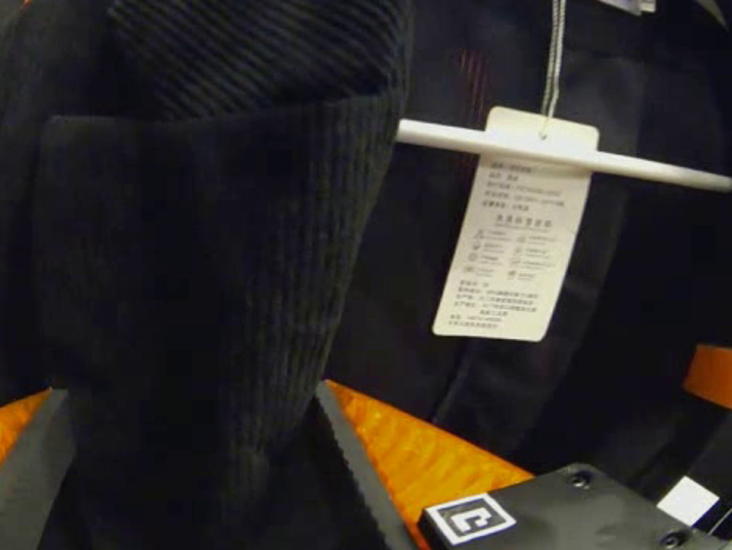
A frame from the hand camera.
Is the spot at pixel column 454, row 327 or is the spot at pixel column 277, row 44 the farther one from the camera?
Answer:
the spot at pixel column 454, row 327
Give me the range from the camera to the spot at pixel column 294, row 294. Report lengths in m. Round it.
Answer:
0.12 meters
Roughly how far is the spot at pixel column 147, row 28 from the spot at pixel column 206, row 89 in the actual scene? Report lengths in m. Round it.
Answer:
0.03 meters
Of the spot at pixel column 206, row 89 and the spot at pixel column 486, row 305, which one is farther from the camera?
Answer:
the spot at pixel column 486, row 305
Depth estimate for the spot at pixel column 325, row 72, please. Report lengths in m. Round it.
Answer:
0.11 meters
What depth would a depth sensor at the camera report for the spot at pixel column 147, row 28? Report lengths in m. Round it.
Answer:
0.11 meters
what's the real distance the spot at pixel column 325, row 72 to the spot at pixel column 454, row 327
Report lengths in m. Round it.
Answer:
0.12 meters
